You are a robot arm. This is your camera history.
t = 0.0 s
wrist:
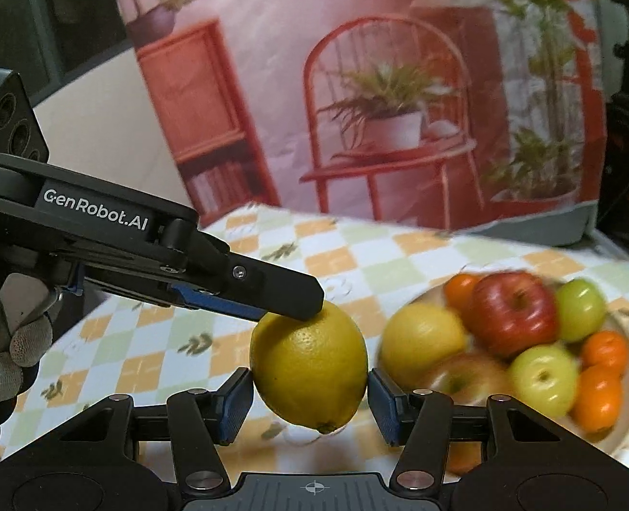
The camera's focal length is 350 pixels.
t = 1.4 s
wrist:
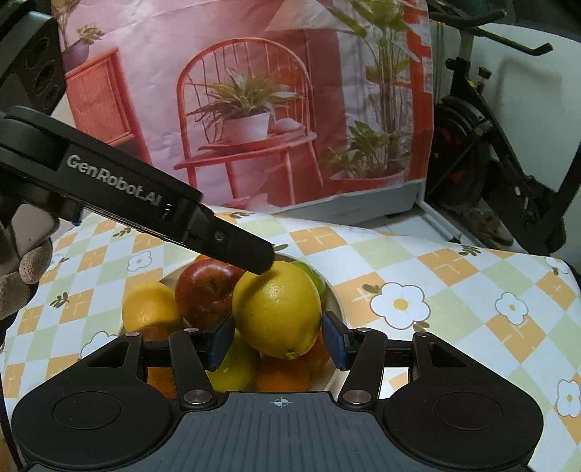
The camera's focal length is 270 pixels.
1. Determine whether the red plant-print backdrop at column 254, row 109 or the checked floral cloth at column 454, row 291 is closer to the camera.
the checked floral cloth
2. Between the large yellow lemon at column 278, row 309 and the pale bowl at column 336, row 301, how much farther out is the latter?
81 mm
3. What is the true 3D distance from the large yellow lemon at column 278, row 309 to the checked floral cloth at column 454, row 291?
202 mm
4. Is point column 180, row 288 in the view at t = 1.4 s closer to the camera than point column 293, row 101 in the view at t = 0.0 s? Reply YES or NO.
YES
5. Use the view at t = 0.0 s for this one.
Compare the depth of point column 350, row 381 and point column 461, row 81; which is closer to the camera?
point column 350, row 381
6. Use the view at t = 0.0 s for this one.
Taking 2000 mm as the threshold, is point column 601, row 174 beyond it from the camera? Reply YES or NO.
NO
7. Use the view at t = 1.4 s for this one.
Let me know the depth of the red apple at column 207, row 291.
199 mm
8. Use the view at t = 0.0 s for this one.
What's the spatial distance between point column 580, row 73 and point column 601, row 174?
350 mm
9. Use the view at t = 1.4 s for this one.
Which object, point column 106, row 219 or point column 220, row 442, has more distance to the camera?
point column 106, row 219
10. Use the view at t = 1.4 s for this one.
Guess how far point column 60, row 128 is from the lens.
53 mm
